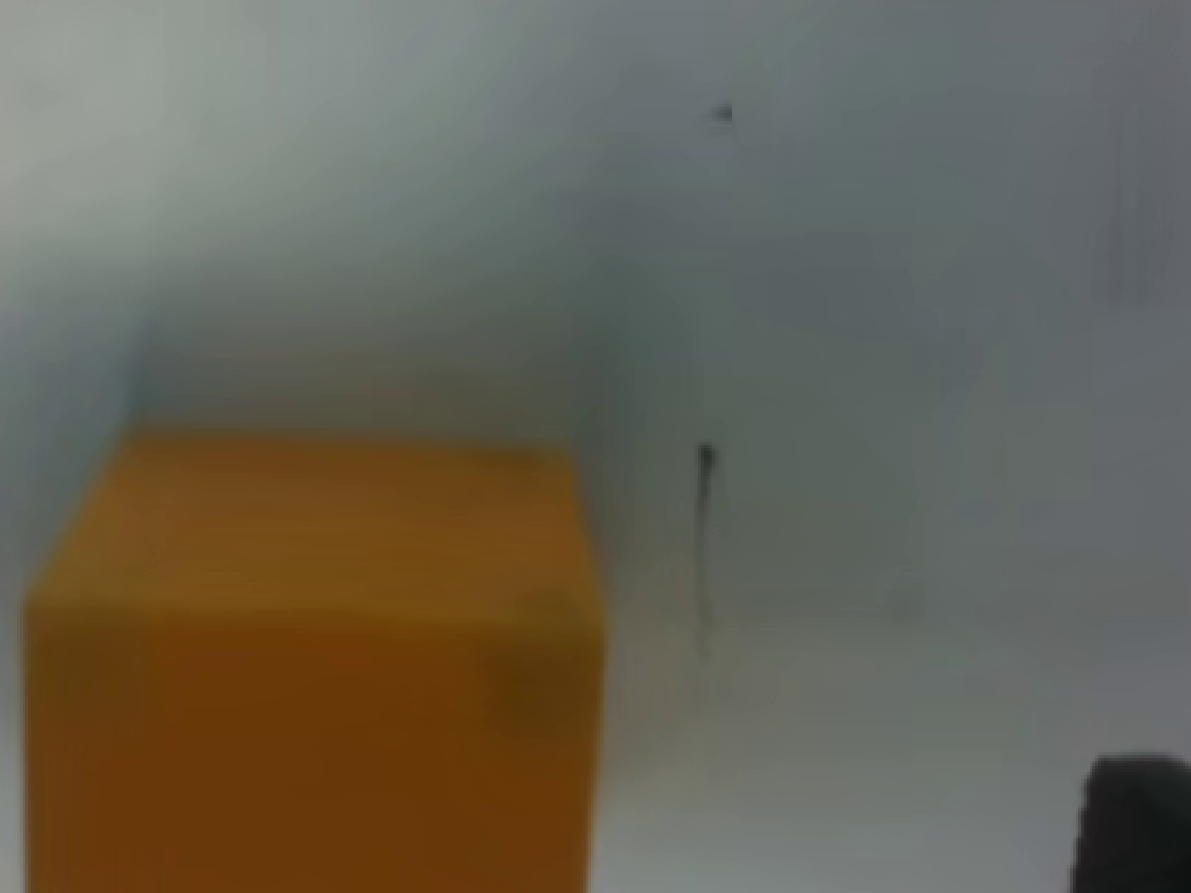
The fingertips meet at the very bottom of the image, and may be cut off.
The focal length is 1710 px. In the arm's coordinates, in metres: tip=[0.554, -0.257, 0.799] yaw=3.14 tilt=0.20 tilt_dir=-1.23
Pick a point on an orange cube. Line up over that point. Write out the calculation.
Orange cube: at (319, 654)
Going straight down, the gripper lands at: (413, 871)
Gap right in the image ≈ -0.006 m
Gap up in the image ≈ 0.017 m
Image right, in the arm's axes = (cos(yaw), sin(yaw)) = (cos(3.14), sin(3.14)) = (-1.000, 0.002)
Image up, in the arm's axes = (-sin(yaw), cos(yaw)) = (-0.002, -1.000)
Move = gap right × image right + gap up × image up = -0.006 × (-1.000, 0.002) + 0.017 × (-0.002, -1.000) = (0.006, -0.017) m
Goal = tip + move = (0.554, -0.257) + (0.006, -0.017) = (0.560, -0.274) m
Length of the move = √(0.006² + (-0.017)²) = 0.018 m
Lined up before moving (within 0.02 m)? 0.018 < 0.02, so yes
